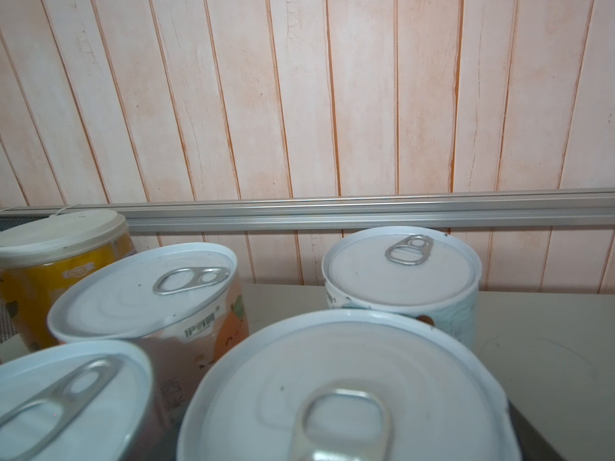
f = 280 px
move to the pale green-labelled can in tool frame	right: 1.0 in; up: 0.3 in; forward: 1.6 in
